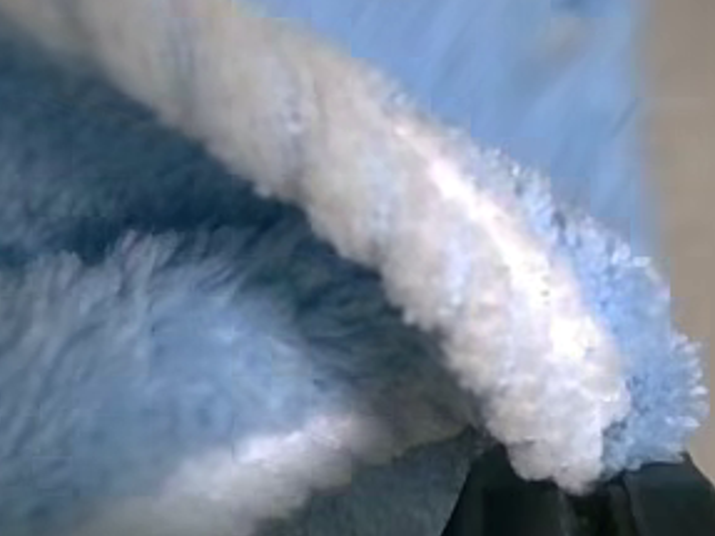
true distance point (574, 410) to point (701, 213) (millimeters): 189
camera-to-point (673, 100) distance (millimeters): 263
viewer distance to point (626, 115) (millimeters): 247
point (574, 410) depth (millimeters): 74
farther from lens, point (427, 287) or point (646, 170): point (646, 170)
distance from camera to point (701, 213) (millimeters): 247
